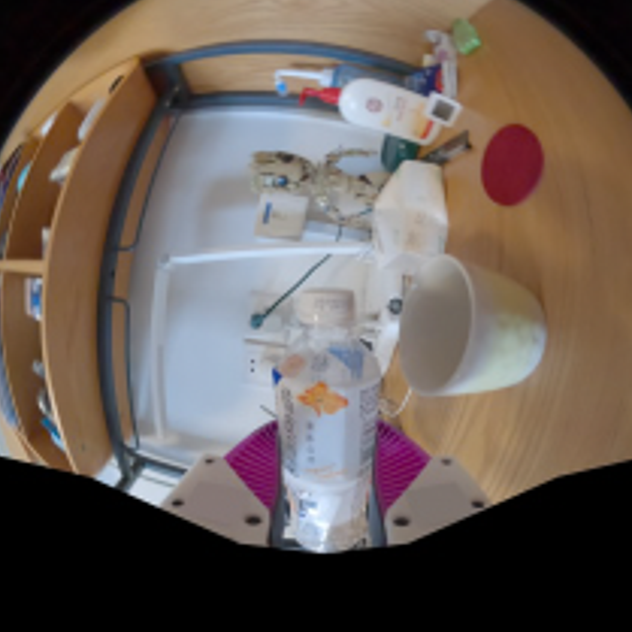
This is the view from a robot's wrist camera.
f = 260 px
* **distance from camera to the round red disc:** 14.5 cm
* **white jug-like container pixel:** (x=412, y=210)
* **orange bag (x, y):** Not in frame
